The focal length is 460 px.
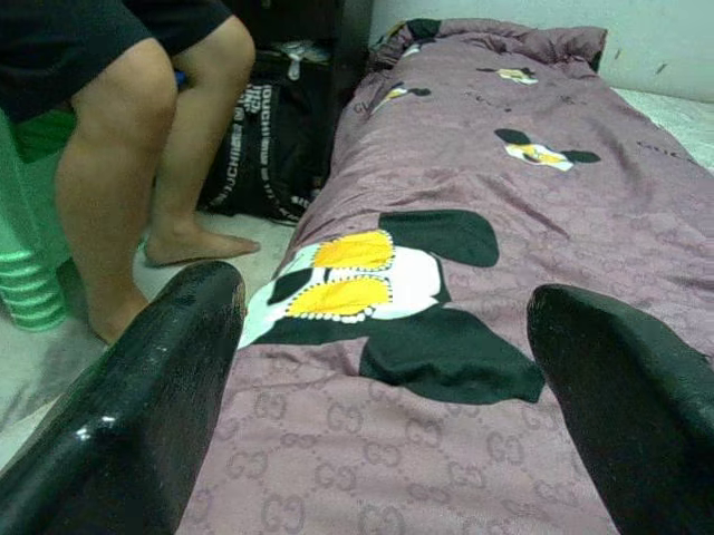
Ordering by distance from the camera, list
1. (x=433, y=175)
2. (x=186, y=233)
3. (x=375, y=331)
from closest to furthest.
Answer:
1. (x=375, y=331)
2. (x=433, y=175)
3. (x=186, y=233)

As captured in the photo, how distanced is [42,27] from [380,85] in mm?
778

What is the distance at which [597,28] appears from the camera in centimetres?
112.5

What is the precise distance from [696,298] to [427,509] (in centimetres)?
30.0

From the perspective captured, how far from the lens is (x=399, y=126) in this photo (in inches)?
25.56

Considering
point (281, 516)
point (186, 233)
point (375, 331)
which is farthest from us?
point (186, 233)

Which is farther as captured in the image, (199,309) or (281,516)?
(281,516)

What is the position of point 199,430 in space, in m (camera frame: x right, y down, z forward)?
(-0.028, 0.029, 0.077)

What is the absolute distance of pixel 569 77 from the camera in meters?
1.091

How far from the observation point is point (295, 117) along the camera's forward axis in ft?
3.666

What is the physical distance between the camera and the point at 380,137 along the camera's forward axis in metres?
0.613

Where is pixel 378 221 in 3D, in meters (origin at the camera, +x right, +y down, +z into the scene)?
(0.017, -0.039, 0.421)

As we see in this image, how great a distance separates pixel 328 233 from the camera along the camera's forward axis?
16.45 inches

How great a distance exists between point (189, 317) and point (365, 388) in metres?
0.167

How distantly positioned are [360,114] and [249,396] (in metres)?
1.000

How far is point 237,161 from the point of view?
43.32 inches

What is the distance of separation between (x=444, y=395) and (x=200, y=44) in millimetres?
783

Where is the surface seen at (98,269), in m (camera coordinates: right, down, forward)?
(-0.399, 0.009, 0.691)

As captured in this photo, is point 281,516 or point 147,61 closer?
point 281,516

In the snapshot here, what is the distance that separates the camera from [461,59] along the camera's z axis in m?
1.066

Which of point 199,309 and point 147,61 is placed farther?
point 147,61

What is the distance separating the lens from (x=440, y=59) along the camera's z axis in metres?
1.052

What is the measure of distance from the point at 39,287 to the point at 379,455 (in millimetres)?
806
